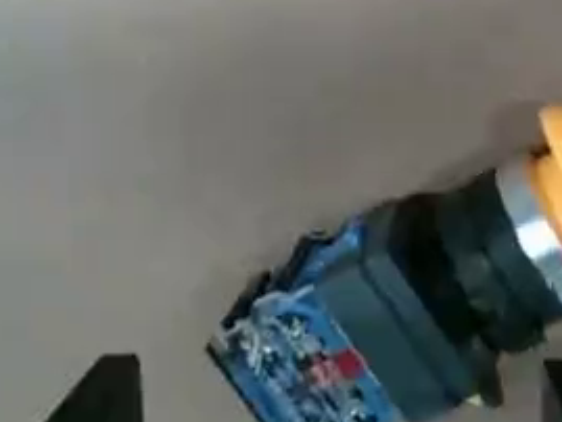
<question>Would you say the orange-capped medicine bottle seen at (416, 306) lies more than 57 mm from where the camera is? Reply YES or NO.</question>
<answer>YES</answer>
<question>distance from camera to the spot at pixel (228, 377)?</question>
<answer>The spot at pixel (228, 377) lies at roughly 155 mm from the camera.</answer>
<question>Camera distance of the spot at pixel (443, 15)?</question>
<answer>The spot at pixel (443, 15) appears at a camera distance of 147 mm.</answer>
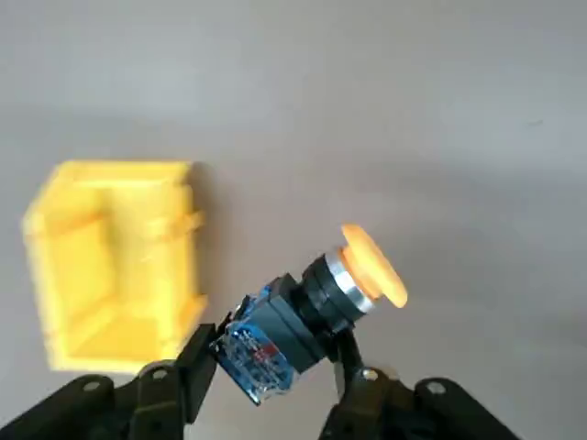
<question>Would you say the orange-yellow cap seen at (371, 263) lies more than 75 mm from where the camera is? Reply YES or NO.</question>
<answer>YES</answer>
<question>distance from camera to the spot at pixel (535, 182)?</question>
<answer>The spot at pixel (535, 182) lies at roughly 316 mm from the camera.</answer>
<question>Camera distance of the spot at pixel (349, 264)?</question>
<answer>The spot at pixel (349, 264) appears at a camera distance of 131 mm.</answer>
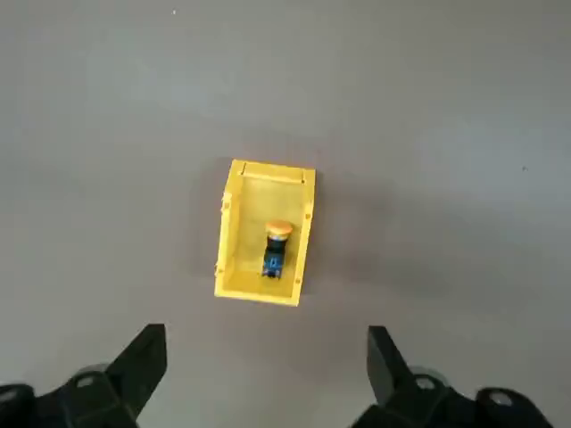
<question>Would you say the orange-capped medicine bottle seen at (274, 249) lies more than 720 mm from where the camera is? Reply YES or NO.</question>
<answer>NO</answer>
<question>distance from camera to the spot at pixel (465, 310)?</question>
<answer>The spot at pixel (465, 310) lies at roughly 550 mm from the camera.</answer>
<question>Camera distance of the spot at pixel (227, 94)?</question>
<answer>The spot at pixel (227, 94) appears at a camera distance of 479 mm.</answer>
